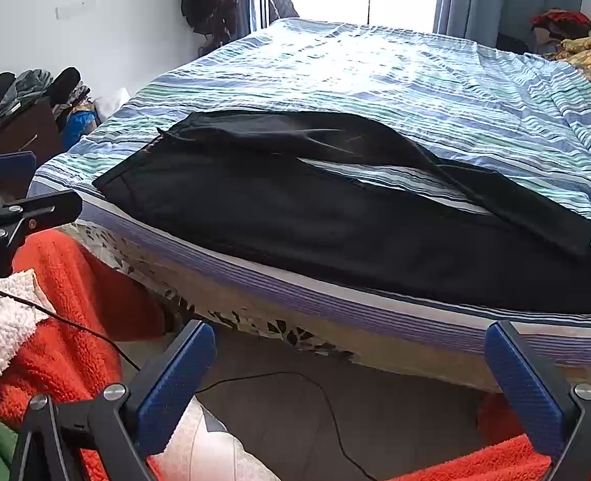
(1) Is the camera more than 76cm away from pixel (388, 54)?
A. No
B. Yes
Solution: B.
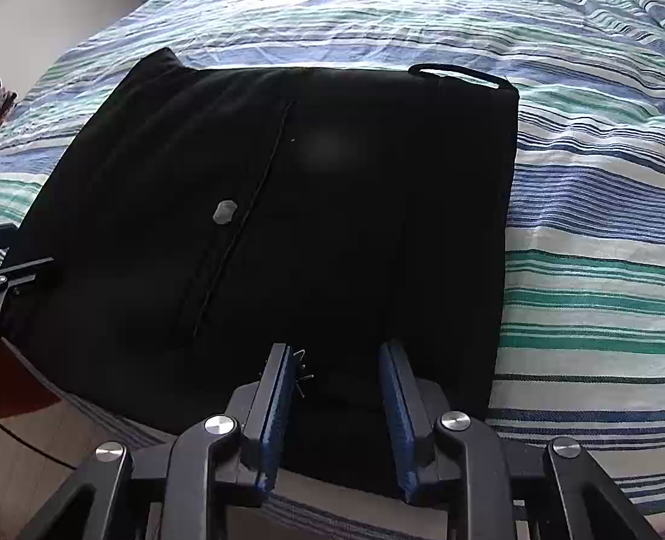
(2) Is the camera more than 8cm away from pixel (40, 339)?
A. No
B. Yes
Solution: B.
